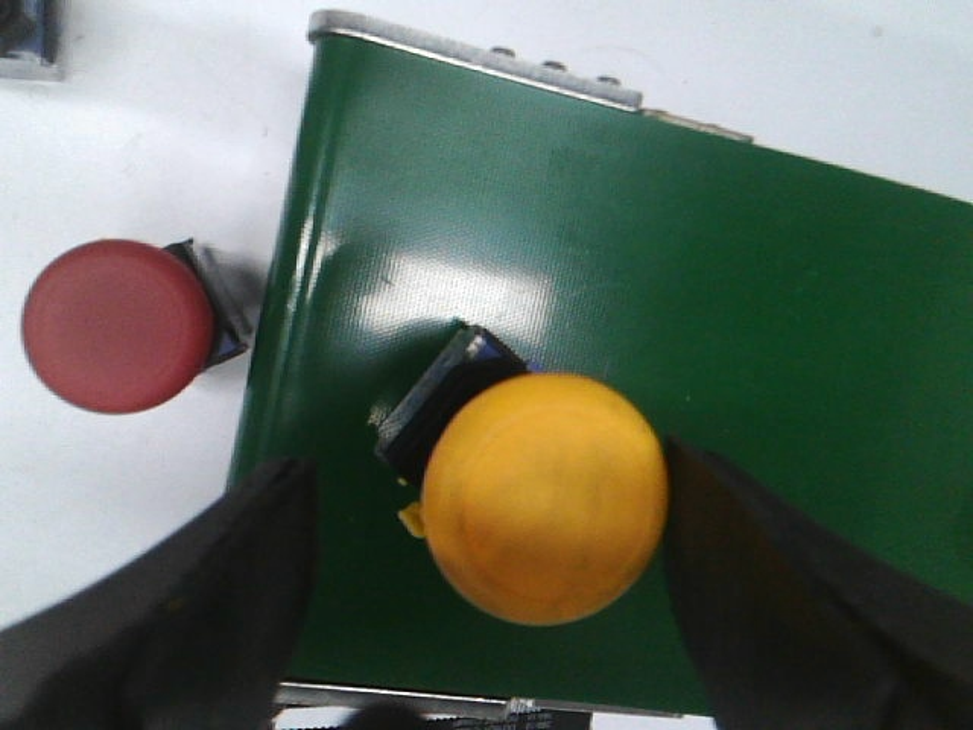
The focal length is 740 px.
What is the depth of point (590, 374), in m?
0.19
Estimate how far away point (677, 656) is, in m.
0.20
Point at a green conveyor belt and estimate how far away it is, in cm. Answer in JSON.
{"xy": [730, 304], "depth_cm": 19.5}
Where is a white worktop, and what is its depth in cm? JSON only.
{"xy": [139, 169], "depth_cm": 23.0}
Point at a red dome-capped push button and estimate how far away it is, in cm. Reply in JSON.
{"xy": [116, 323], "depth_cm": 16.2}
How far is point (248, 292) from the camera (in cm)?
23.8
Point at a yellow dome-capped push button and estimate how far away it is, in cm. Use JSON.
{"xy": [543, 496], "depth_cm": 12.1}
